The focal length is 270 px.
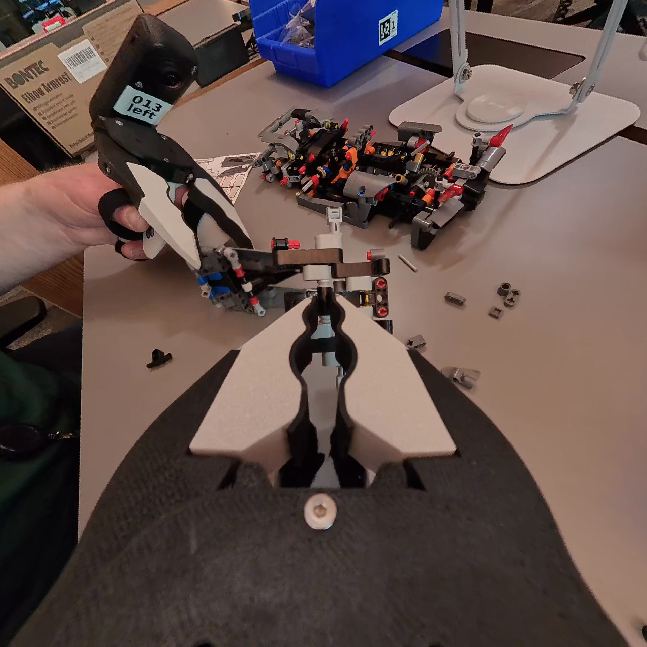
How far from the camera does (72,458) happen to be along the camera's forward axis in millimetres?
247

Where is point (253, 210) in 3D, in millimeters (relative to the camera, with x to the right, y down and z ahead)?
(-88, -144, 345)

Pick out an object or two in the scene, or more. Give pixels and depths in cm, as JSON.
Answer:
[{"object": "large car chassis", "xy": [378, 175], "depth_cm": 24.9}, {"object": "blue bin", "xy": [336, 35], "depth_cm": 41.2}, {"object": "cardboard box", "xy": [45, 87], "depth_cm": 48.4}, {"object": "sticker sheet", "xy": [227, 171], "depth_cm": 40.7}]

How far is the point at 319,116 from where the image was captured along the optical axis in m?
0.32

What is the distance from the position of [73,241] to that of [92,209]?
0.06m

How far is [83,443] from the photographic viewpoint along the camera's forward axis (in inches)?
9.28

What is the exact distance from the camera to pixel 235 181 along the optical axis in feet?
1.27

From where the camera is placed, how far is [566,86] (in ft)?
1.03

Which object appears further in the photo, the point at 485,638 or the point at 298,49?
the point at 298,49

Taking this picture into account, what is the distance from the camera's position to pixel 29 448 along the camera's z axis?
0.730ft

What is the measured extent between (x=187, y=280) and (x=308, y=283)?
5.75 inches

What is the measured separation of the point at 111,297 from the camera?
1.066 feet

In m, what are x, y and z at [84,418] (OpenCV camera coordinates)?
(-0.218, 0.087, 0.248)

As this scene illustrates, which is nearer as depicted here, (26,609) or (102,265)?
(26,609)

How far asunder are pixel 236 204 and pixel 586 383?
39.3cm

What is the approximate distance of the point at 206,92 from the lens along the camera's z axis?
0.59 meters

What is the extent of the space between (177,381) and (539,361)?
287 millimetres

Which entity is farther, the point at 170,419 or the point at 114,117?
the point at 114,117
